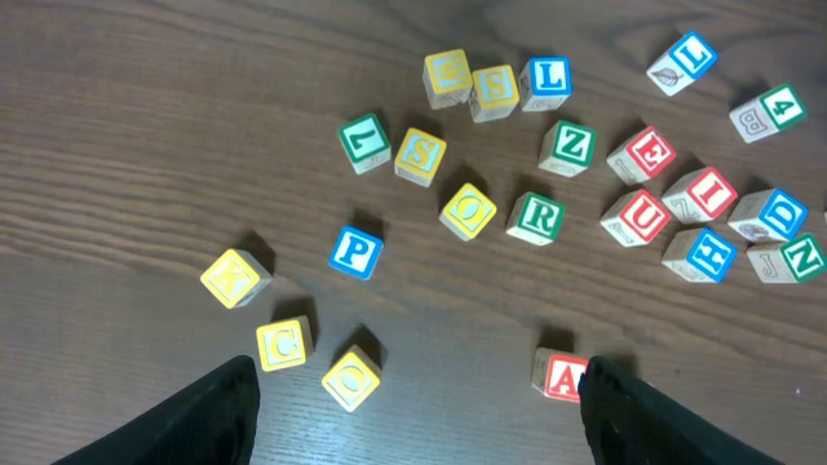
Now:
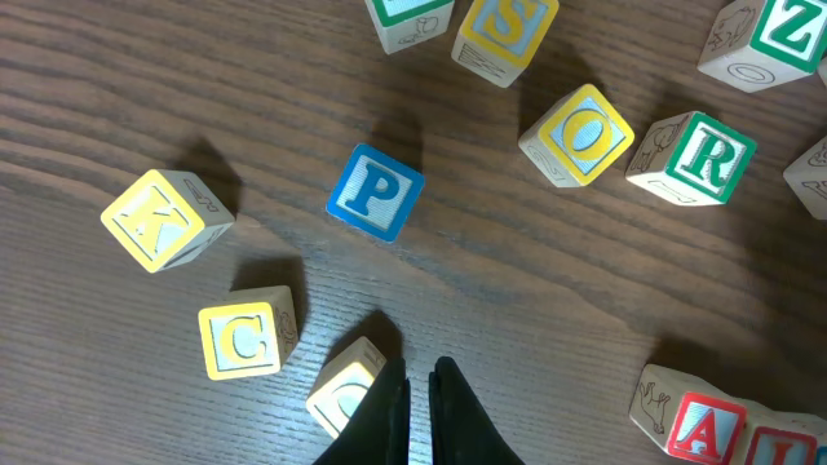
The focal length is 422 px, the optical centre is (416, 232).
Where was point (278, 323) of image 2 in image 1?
[303, 334]
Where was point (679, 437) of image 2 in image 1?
[551, 384]
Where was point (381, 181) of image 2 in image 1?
[358, 245]
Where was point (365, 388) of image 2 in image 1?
[358, 369]
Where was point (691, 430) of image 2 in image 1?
[558, 379]
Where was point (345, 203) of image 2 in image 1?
[339, 259]
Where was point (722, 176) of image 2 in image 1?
[550, 225]
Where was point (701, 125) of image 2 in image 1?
[533, 199]
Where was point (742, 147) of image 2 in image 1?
[557, 209]
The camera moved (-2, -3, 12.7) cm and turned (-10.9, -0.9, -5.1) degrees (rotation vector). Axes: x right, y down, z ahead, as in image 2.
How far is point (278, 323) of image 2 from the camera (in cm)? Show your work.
Same point in image 1: (303, 334)
Lens distortion: small
With the camera's turn undone = (303, 334) rotated by (10.9, 0.9, 5.1) degrees = (308, 242)
Disparity in y = 242 − 323 = -81 px
Pixels from centre = 242 − 232 = 10 px
Depth = (focal length × move down − pixels from centre × move ahead) ÷ disparity = (422 × (-3) − 10 × 12.7) ÷ (-81) = (-1266 − 127) ÷ (-81) = -1393 ÷ (-81) = 17.2 cm
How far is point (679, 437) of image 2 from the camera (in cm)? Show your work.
Same point in image 1: (551, 384)
Lens distortion: small
With the camera's turn undone = (551, 384) rotated by (10.9, 0.9, 5.1) degrees = (541, 310)
Disparity in x = 541 − 679 = -138 px
Pixels from centre = 541 − 416 = 125 px
Depth = (focal length × move right − pixels from centre × move ahead) ÷ disparity = (422 × (-2) − 125 × 12.7) ÷ (-138) = (-844 − 1587.5) ÷ (-138) = -2431.5 ÷ (-138) = 17.6 cm
